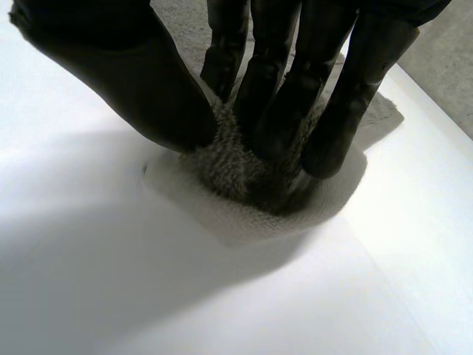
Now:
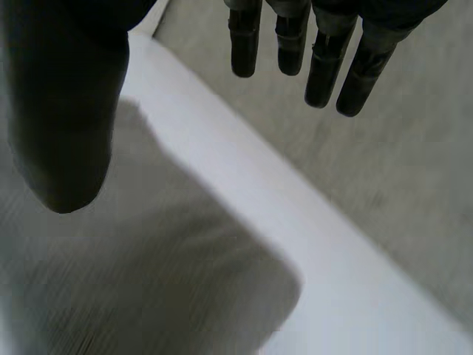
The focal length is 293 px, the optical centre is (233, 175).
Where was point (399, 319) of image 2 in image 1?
out of view
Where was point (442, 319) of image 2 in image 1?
out of view
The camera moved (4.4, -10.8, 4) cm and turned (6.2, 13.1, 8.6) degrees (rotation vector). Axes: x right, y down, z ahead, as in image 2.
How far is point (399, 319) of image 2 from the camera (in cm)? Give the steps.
Same point in image 1: out of view, so can't triangulate
Depth by eye ≈ 34.2 cm
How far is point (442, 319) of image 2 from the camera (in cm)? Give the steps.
Same point in image 1: out of view, so can't triangulate
Depth by eye ≈ 40.5 cm
